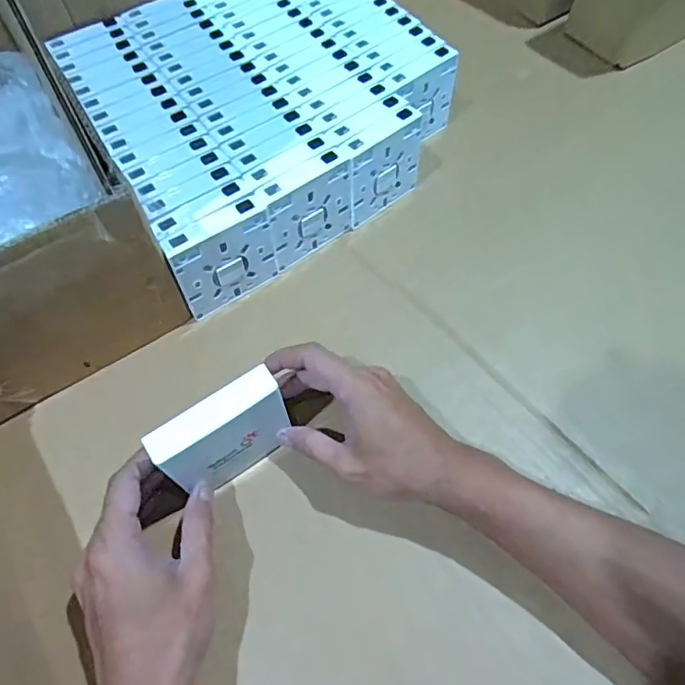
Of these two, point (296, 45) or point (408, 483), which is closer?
point (408, 483)

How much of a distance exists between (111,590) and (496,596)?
236mm

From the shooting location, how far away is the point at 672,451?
390 millimetres

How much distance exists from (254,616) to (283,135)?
37.5 centimetres

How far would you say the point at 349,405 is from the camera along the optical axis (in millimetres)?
333

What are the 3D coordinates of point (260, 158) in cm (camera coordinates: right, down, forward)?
(-6.9, -15.4, 43.5)

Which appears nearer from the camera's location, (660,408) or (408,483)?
(408,483)

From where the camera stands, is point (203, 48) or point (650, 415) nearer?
point (650, 415)

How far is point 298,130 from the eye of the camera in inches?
17.83

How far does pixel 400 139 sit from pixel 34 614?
458 mm

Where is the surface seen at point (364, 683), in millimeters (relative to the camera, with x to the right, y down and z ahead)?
(13, 212, 321)

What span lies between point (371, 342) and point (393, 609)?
20.7cm

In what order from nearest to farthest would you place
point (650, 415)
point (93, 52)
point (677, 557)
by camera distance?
point (677, 557) → point (650, 415) → point (93, 52)

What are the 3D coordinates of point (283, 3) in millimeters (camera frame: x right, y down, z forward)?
(-62, -359, 550)

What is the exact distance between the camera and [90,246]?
0.34 meters

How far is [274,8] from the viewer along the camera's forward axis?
0.55 metres

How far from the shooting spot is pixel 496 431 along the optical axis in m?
0.40

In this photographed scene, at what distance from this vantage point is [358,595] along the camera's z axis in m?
0.34

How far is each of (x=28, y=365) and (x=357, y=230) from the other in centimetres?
30.5

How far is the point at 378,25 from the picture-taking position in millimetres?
528

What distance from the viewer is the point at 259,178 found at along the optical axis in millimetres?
422

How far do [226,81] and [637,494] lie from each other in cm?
49.2

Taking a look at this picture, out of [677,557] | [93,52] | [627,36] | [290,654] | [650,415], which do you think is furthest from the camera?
[627,36]
